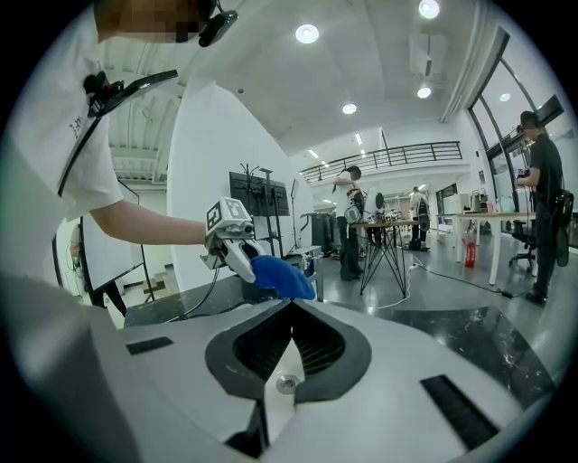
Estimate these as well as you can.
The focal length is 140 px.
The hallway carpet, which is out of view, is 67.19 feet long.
Assess if the cloth @ (282, 277) is at a larger distance from the camera than the spot at (378, 212). No.
In the actual world, the spot at (354, 237) is how far from the cloth @ (282, 277)? [feet] No need to be exact. Leave out the unit. 6
What is the distance between the camera and the spot at (335, 298)? [feet] No need to be exact. Leave out the unit. 4
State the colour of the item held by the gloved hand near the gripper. The item held by the gloved hand is blue.
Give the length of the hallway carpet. 67.19 feet
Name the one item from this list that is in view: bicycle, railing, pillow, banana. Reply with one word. Railing
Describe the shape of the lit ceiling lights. Several of the lit ceiling lights look round.
